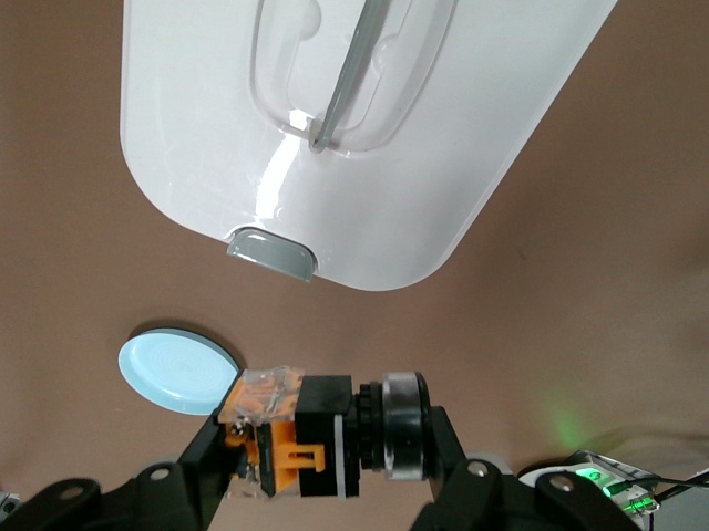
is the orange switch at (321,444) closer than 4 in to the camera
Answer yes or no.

no

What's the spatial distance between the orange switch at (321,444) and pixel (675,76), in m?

approx. 0.426 m

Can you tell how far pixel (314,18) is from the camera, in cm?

approx. 22.8 cm

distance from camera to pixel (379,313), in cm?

approx. 55.2 cm

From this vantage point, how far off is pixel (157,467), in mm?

approx. 112 mm

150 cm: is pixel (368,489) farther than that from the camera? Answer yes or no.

no

